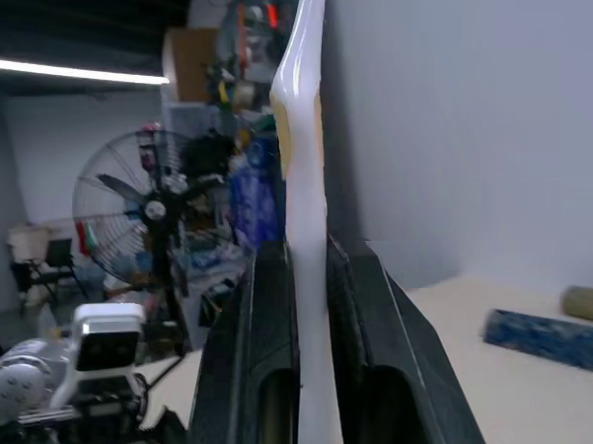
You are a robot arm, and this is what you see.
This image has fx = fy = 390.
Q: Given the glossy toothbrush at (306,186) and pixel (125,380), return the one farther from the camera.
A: pixel (125,380)
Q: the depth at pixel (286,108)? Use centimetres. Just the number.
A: 9.0
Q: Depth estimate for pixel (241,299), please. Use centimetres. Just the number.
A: 7.1
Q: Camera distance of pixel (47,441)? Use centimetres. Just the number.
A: 26.0
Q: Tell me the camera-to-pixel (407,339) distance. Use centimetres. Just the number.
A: 6.1
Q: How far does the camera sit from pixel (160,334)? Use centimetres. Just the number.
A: 31.7
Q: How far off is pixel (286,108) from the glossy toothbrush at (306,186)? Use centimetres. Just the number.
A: 1.9
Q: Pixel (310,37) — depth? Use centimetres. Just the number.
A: 9.5
